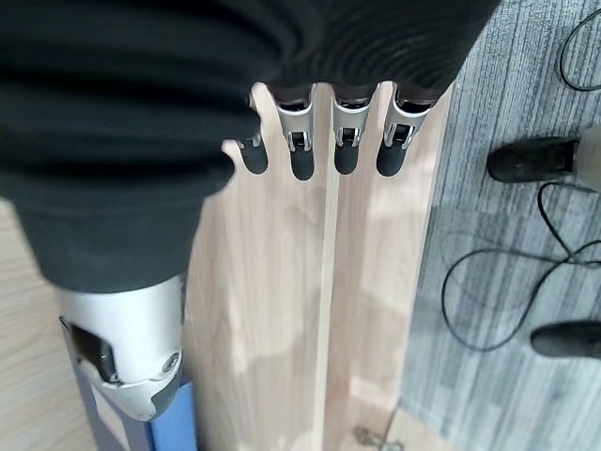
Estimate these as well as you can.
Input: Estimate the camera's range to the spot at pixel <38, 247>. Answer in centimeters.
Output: Estimated at 5.3 centimeters.
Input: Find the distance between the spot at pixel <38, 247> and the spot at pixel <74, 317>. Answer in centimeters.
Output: roughly 1.7 centimeters
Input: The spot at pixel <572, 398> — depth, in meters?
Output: The camera is 0.550 meters from the spot at pixel <572, 398>.
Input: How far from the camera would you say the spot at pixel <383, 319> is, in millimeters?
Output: Roughly 642 millimeters from the viewpoint.
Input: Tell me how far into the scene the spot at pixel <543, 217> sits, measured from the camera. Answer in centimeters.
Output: Approximately 51.5 centimeters.
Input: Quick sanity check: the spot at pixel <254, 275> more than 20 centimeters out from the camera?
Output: Yes.
